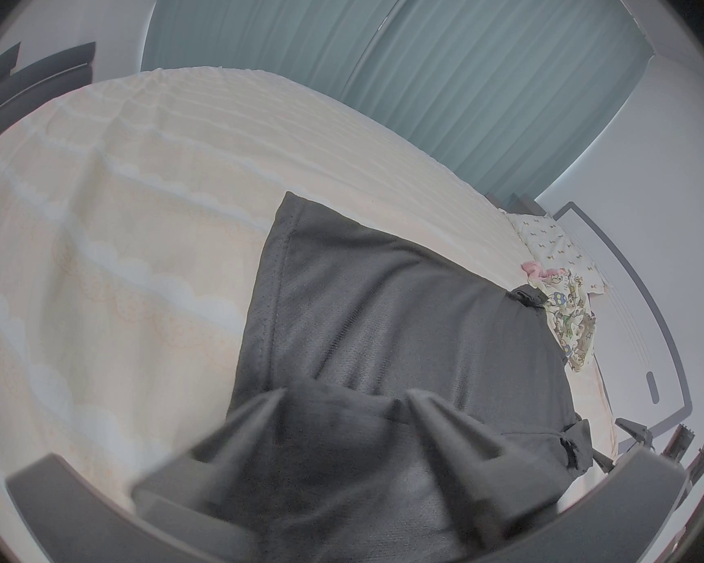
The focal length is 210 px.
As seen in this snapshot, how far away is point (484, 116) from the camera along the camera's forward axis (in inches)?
41.13

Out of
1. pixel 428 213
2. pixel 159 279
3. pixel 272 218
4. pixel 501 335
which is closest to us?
pixel 159 279

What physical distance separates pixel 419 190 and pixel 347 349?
0.41 m

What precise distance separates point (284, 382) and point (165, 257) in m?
0.10

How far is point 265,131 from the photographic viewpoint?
10.26 inches

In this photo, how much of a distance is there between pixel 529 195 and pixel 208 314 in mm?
2189

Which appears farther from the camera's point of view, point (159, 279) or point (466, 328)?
point (466, 328)

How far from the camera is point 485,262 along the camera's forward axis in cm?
37.3

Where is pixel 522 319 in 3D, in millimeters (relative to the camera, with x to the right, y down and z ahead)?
(304, 65, 312)

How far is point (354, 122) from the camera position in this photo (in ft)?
1.98

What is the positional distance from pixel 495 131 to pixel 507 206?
2.162 feet

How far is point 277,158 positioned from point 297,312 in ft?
0.67

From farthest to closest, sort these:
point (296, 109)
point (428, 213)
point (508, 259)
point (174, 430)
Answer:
point (508, 259)
point (296, 109)
point (428, 213)
point (174, 430)

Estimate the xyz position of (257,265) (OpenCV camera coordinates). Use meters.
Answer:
(-0.061, -0.010, 0.129)

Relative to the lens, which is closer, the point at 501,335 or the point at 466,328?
the point at 466,328

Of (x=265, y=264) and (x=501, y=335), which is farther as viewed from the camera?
(x=501, y=335)

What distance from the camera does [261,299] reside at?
0.375 ft

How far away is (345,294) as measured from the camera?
0.473 ft

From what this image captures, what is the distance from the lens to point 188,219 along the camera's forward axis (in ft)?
0.40

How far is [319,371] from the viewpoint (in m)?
0.10

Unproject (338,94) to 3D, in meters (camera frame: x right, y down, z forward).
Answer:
(-0.074, -1.159, 1.060)

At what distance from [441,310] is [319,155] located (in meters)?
0.27

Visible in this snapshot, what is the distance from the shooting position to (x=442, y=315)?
19.1 cm
